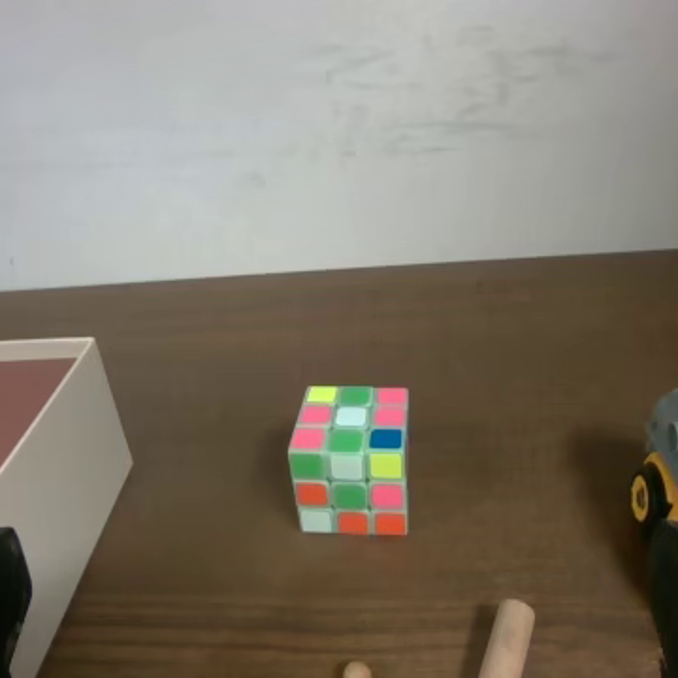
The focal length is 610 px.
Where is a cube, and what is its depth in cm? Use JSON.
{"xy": [349, 445], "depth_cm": 29.7}
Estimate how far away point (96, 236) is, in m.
0.619
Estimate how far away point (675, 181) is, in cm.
58.1
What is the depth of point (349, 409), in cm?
32.1
